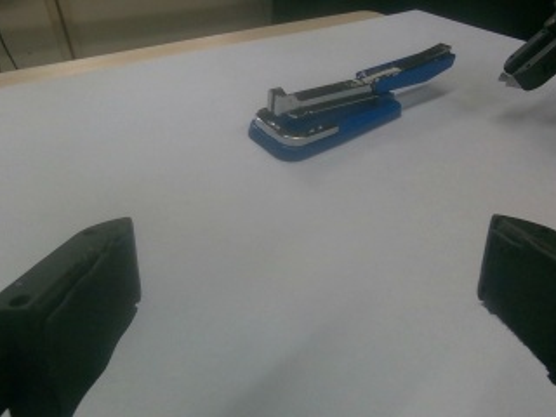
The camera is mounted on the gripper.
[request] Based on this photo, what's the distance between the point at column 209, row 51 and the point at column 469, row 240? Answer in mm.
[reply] 346 mm
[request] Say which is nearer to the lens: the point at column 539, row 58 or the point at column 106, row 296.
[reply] The point at column 106, row 296
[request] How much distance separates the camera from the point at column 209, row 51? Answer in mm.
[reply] 429 mm
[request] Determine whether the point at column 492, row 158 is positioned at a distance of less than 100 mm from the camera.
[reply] No
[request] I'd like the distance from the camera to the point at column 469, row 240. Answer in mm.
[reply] 219 mm
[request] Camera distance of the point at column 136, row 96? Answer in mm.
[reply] 334 mm
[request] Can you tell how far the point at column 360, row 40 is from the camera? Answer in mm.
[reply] 485 mm
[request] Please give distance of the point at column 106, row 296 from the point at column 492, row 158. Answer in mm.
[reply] 296 mm
